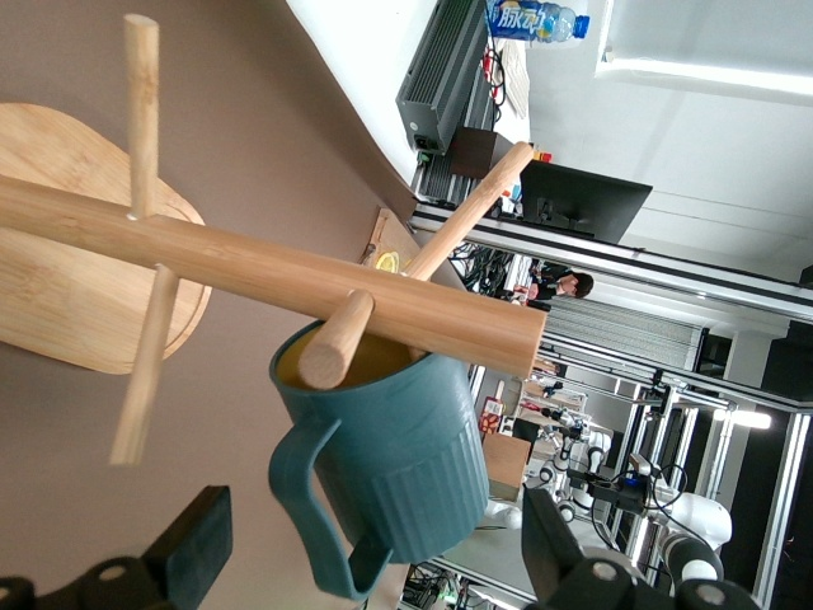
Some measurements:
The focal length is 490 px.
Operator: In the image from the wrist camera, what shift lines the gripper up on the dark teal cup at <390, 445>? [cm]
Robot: Adjust 0.3 cm right and 0.9 cm up.
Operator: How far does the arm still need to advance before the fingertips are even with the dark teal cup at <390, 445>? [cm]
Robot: 2.4 cm ahead.
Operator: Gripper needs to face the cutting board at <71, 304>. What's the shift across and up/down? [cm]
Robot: Needs 20.4 cm left and 5.3 cm up to point at the cutting board at <71, 304>.
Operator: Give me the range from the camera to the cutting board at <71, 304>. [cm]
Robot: Close to 30.8 cm.
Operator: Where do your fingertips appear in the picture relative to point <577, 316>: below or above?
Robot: In the picture, the fingertips are below point <577, 316>.
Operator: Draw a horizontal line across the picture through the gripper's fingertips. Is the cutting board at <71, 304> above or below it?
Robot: The cutting board at <71, 304> appears above the gripper's fingertips in the picture.
